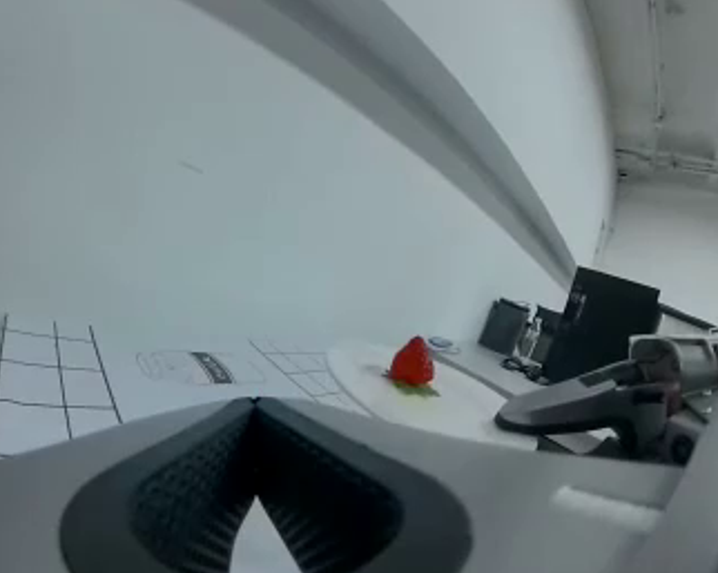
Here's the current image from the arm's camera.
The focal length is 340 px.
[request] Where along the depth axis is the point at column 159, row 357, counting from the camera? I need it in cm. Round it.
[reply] Maybe 41 cm.
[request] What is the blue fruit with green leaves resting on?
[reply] The fruit is red, and it's on a white plate.
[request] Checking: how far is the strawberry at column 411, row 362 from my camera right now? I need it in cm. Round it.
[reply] It's 25 cm away.
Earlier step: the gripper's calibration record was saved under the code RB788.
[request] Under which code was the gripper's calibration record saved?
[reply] RB788
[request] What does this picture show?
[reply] A wrist camera view over a gripper's dark ridged fingertips shows a red strawberry on a white plate, with another robotic gripper and dark equipment to the right.
